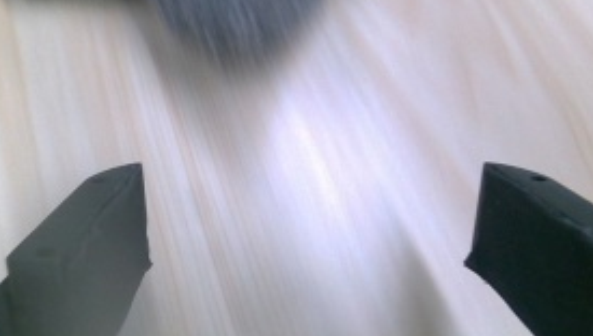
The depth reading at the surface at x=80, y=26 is 15.7cm.
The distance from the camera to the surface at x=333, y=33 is 15.8cm.
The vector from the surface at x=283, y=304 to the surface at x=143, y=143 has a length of 6.4cm.
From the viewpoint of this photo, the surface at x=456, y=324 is 12.4cm away.
